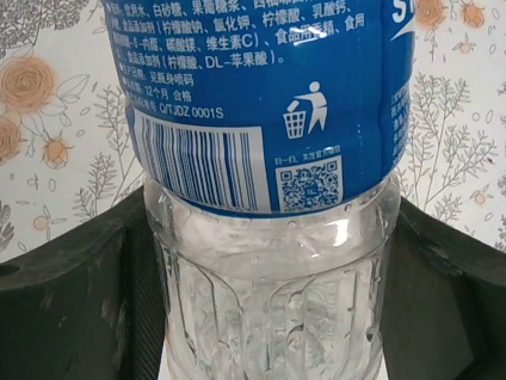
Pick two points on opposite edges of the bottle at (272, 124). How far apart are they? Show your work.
Real size ≈ 5.3 cm
Edges: (130, 124), (406, 124)
Size in the image = 406 − 130 = 276 px
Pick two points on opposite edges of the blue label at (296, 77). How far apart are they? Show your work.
Real size ≈ 5.2 cm
Edges: (130, 100), (410, 62)
Size in the image = √((410 − 130)² + (100 − 62)²) = 283 px
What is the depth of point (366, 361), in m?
0.112
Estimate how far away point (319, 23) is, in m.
0.071
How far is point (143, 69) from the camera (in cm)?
8.0
